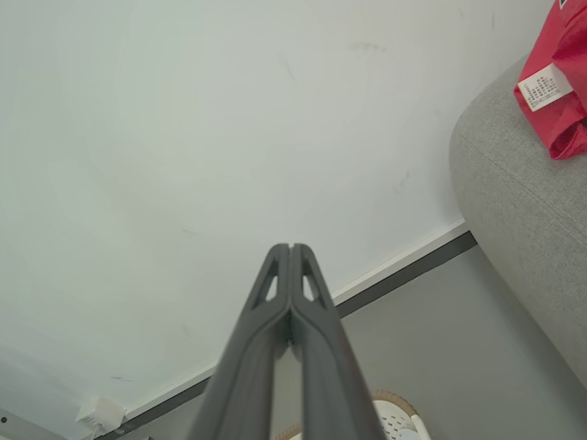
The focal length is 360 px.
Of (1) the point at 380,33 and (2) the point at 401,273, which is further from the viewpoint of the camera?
(2) the point at 401,273

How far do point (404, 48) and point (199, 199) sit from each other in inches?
15.76

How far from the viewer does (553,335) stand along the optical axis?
0.328m

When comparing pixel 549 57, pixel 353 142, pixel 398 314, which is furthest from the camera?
pixel 398 314

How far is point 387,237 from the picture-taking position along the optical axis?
2.231ft

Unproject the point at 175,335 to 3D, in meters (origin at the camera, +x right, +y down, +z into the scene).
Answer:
(-0.271, 0.263, 0.809)

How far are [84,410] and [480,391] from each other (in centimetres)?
96.1

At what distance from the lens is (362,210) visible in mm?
647

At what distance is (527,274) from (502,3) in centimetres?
39.0

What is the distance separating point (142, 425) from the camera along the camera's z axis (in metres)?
0.969

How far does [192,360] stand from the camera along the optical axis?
855 millimetres

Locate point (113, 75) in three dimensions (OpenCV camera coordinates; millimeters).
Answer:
(-260, -208, 517)

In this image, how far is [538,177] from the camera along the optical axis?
28.2cm

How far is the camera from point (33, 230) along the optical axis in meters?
0.652

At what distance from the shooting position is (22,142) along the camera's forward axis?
565mm

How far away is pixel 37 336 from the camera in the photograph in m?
0.802

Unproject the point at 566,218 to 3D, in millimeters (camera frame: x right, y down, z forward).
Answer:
(196, -1, 252)

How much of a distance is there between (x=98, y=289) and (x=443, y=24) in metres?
0.773

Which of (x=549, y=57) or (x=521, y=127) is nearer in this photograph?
(x=549, y=57)

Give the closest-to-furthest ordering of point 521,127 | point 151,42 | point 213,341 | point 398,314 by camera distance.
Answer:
point 521,127 → point 151,42 → point 398,314 → point 213,341

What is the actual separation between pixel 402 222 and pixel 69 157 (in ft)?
1.907

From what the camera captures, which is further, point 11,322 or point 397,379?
point 11,322

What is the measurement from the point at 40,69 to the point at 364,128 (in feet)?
1.586
